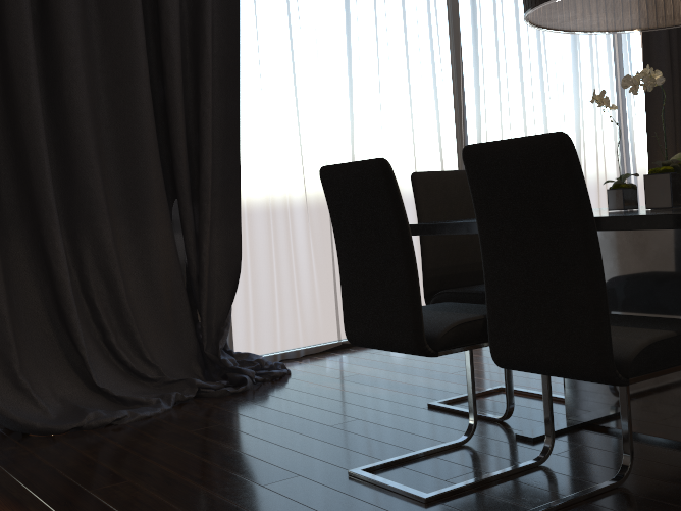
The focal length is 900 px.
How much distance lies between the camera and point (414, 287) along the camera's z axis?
250 cm

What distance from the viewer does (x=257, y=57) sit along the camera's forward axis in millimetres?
5008

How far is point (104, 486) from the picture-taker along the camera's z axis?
3047 mm

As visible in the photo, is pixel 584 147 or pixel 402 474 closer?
pixel 402 474

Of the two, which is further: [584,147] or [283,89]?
[584,147]

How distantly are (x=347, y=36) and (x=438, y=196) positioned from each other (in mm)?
2002

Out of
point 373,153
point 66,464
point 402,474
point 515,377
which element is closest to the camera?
point 402,474

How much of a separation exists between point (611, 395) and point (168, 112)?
2645 millimetres

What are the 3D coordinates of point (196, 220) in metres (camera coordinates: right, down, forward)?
(-0.73, -0.18, 4.77)

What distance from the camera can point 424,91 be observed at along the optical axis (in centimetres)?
583

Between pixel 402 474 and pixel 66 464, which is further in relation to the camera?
pixel 66 464

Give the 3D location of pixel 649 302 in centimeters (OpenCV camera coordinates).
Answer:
(100, 16, 283)

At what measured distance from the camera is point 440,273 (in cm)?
367

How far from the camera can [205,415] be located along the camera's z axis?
3956 mm

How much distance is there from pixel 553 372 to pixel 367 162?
0.82 m

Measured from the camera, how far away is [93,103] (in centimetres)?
436

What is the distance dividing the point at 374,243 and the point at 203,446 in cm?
125

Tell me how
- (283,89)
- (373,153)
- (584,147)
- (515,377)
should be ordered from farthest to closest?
(584,147) > (373,153) > (283,89) > (515,377)

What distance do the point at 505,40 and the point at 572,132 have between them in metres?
0.93

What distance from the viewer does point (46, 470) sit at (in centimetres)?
332

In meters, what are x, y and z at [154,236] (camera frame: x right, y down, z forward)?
(-0.89, -0.10, 4.53)

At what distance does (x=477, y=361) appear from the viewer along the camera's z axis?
4.61 metres

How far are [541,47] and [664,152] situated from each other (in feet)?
4.39
